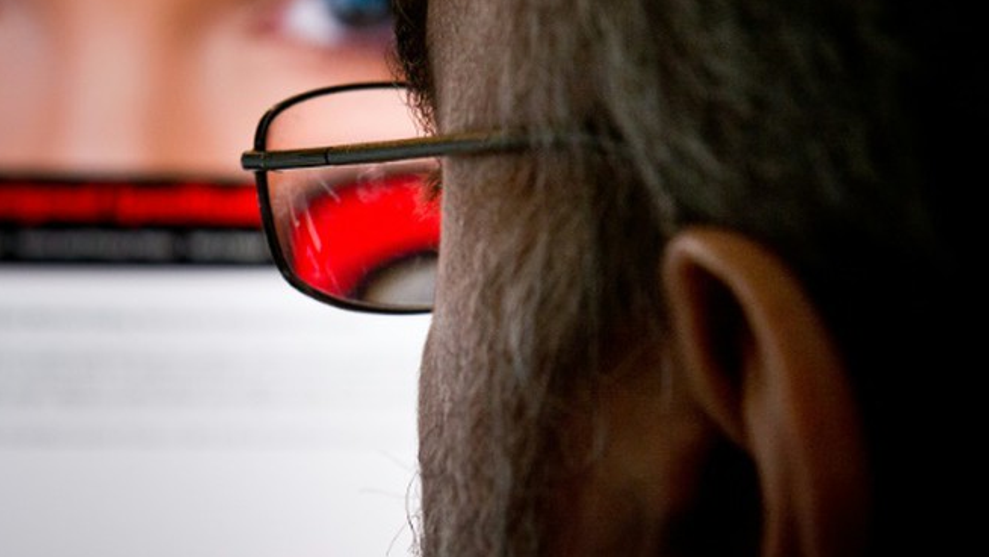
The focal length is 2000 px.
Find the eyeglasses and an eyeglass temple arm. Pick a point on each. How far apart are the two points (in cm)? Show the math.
Eyeglasses: at (357, 194), depth ≈ 32.7 cm
Eyeglass temple arm: at (384, 150), depth ≈ 29.0 cm
Difference in the image plane ≈ 0.7 cm
Depth difference = 32.7 - 29.0 = 3.7 cm
Total distance = √(difference in the image plane² + depth difference²) = √(0.7² + 3.7²) = 3.8 cm
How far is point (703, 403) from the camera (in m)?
0.26
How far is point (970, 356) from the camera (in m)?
0.25
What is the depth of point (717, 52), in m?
0.26
